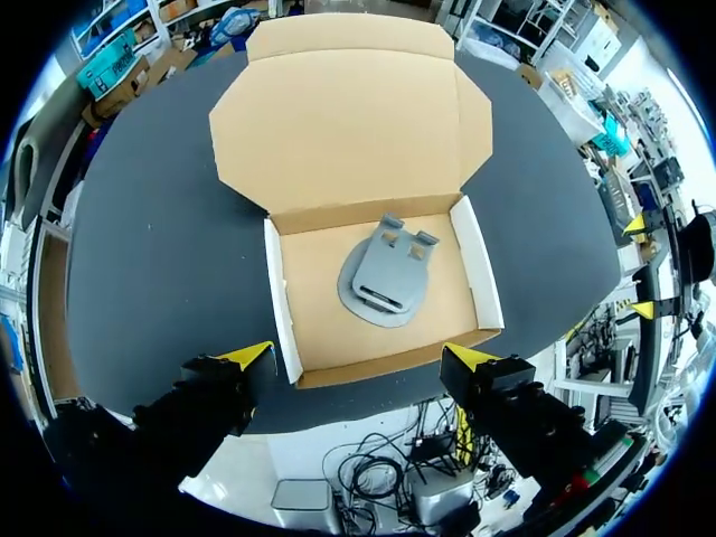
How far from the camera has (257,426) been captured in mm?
178

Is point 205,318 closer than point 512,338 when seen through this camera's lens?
Yes

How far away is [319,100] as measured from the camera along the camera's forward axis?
152 mm

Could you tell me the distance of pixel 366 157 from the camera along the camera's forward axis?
18.2 cm

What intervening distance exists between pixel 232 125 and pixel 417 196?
0.575 feet

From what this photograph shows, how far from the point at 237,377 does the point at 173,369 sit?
209 mm

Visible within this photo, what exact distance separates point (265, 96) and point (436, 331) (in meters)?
0.261

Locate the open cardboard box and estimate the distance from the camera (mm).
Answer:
(477, 267), 215 mm

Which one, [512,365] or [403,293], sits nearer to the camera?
[512,365]

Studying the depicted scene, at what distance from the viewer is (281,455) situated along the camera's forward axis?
67.8cm

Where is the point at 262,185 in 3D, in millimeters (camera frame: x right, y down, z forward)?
(-80, -63, 174)

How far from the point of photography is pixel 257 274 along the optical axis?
0.706 ft

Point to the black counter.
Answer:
(147, 246)

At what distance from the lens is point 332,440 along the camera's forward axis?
2.383 ft

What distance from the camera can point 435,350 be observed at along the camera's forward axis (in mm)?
198

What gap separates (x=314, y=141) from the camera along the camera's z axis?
16.7 centimetres

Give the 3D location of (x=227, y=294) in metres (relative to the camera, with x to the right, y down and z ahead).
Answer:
(-0.131, 0.032, 0.207)

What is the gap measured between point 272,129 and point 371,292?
161mm
